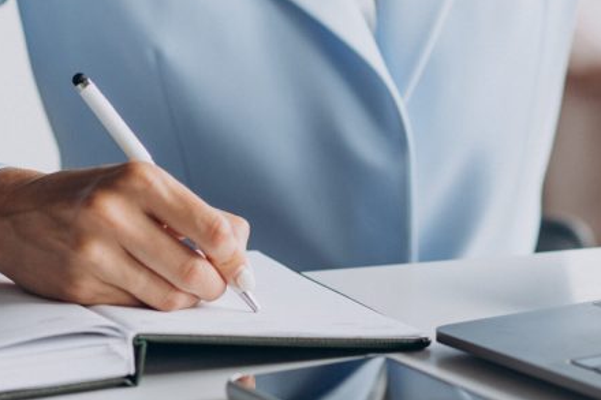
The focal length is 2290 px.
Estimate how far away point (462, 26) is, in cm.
130.8
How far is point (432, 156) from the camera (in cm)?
132.1
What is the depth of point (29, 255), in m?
0.942
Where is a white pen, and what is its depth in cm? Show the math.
Location: (146, 157)
Edges: (75, 77), (257, 307)
Size in the image = sqrt((257 - 75)^2 + (307 - 77)^2) = 293 px
Actual size: about 12.5 cm
Depth = focal length * actual size / size in the image = 2290 * 12.5 / 293 = 97.7 cm
